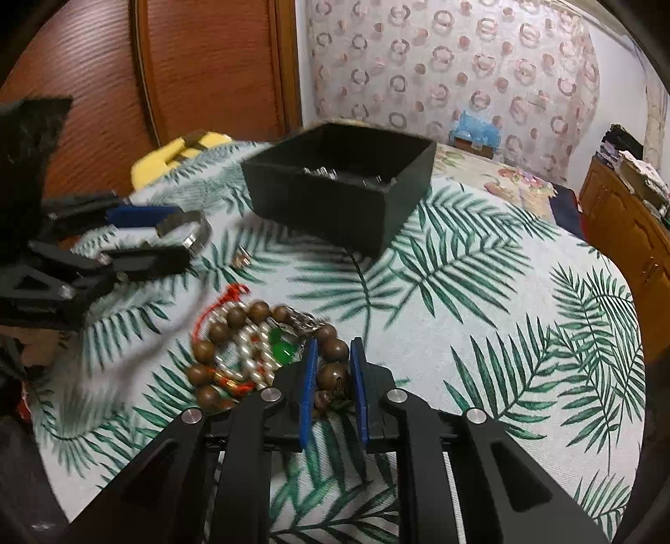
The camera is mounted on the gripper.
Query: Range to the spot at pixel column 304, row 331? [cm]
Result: 13.0 cm from the camera.
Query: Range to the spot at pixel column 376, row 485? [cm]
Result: 9.0 cm from the camera.
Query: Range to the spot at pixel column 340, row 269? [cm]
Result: 17.8 cm from the camera.
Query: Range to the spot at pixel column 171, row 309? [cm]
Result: 16.2 cm from the camera.
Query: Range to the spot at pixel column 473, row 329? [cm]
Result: 14.0 cm from the camera.
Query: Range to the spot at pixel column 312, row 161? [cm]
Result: 25.9 cm from the camera.
